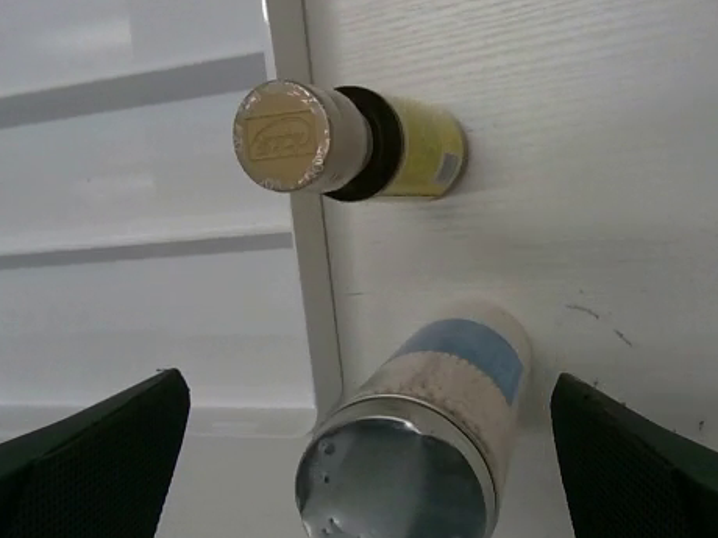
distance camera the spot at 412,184 Seen from the camera, the spot at 412,184 lies at a depth of 22.7 cm.
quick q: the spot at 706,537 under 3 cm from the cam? no
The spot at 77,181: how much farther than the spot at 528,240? How much farther the spot at 77,181 is than the spot at 528,240 from the camera: 7.3 cm.
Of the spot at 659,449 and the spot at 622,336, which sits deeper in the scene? When the spot at 659,449 and the spot at 622,336 are compared by camera distance, the farther is the spot at 622,336.
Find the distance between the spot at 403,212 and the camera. Along the camera's viewing axis, the spot at 403,212 is 30.5 cm out.
